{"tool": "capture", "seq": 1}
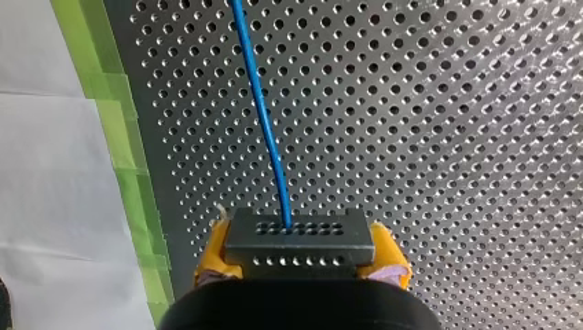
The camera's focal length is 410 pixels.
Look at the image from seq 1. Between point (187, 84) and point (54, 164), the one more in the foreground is point (187, 84).
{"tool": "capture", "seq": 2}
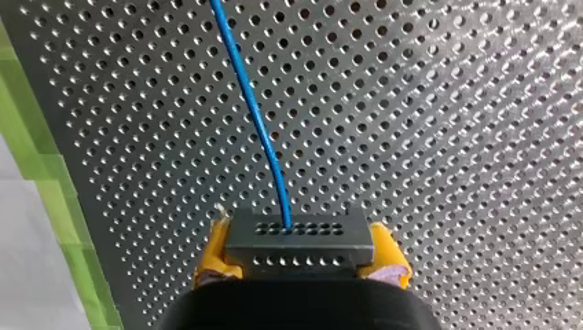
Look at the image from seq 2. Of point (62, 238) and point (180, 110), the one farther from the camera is point (62, 238).
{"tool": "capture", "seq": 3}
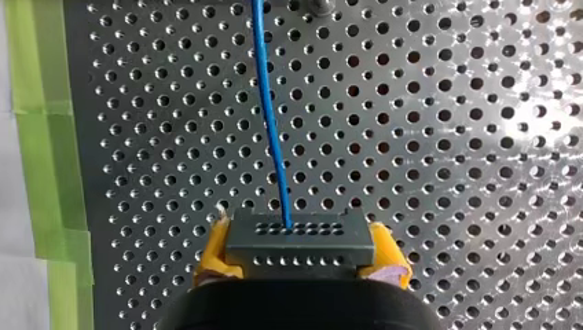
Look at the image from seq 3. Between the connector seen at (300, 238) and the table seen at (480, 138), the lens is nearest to the connector.
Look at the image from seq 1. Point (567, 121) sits 36.8 centimeters from the camera.
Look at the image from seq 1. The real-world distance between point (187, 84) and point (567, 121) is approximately 34.6 centimeters.
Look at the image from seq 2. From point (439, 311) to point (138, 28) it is 42.1 centimeters.
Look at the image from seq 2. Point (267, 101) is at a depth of 36.7 centimeters.
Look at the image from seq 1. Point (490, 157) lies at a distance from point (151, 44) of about 33.4 centimeters.
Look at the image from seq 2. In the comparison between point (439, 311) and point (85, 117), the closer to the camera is point (85, 117).
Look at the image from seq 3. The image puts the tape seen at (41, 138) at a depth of 32.9 centimeters.
